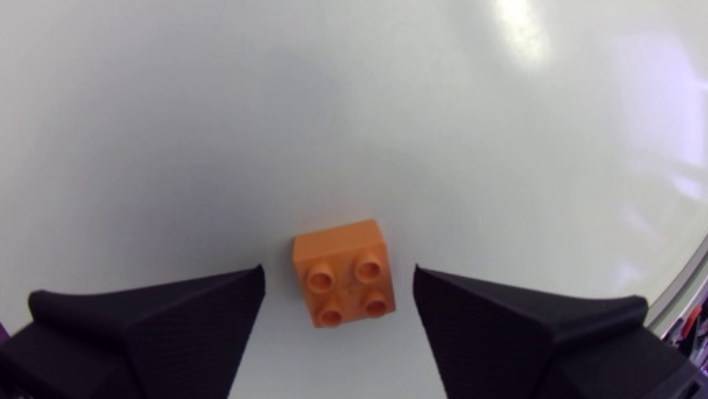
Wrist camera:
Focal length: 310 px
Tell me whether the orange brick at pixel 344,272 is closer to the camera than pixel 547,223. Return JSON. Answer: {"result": true}
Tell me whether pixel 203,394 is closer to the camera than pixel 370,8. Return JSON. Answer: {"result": true}
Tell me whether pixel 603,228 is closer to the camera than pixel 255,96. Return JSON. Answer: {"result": false}
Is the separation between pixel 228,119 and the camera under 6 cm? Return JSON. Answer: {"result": false}
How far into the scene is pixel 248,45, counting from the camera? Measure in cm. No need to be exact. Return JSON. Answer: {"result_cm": 9}
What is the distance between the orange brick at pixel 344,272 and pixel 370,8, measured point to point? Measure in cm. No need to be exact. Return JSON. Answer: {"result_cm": 9}
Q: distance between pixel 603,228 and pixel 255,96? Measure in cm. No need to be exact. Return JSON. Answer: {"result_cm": 19}
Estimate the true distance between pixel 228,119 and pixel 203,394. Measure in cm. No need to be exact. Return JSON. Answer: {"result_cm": 9}
